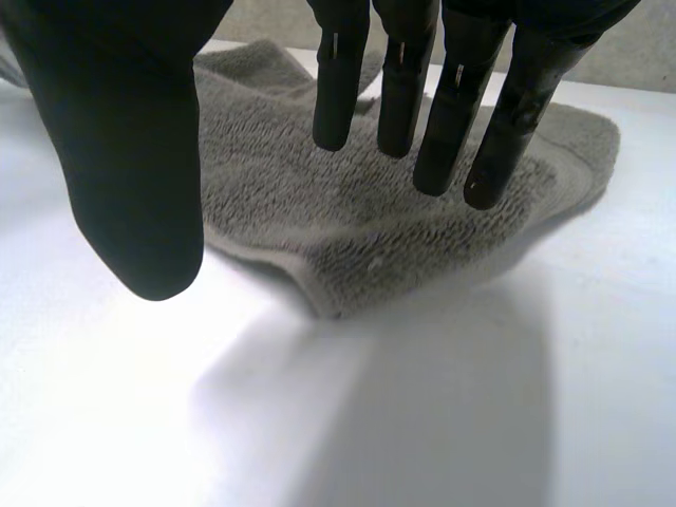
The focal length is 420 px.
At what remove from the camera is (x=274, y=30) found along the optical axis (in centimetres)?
78.9

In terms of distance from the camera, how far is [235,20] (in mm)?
815

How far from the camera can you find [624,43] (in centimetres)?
56.9

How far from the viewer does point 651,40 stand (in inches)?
21.91

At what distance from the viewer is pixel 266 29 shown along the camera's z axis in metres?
0.794
